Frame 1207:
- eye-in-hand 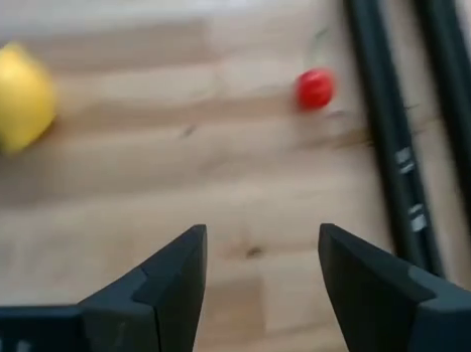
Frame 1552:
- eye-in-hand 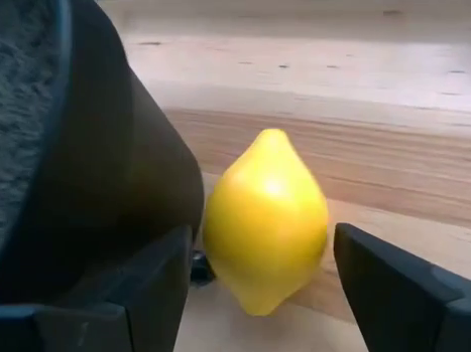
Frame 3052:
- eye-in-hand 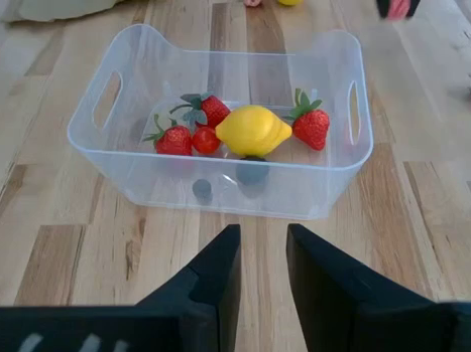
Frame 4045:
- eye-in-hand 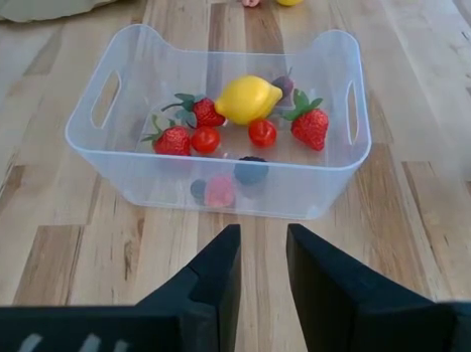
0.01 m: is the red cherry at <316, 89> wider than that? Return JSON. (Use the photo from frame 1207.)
{"result": true}
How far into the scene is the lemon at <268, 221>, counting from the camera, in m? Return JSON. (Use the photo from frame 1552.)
{"result_m": 0.097}
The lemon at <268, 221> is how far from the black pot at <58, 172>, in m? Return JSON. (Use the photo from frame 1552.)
{"result_m": 0.056}
